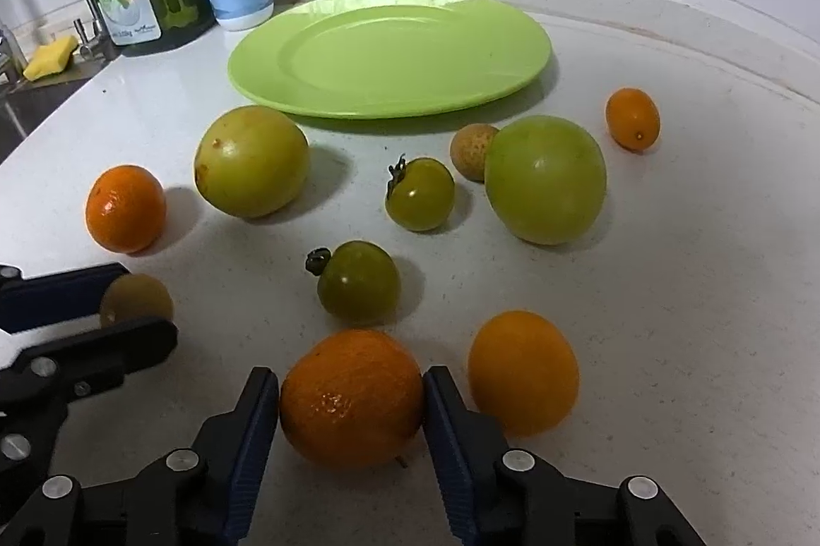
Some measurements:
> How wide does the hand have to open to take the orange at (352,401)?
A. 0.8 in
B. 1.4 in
B
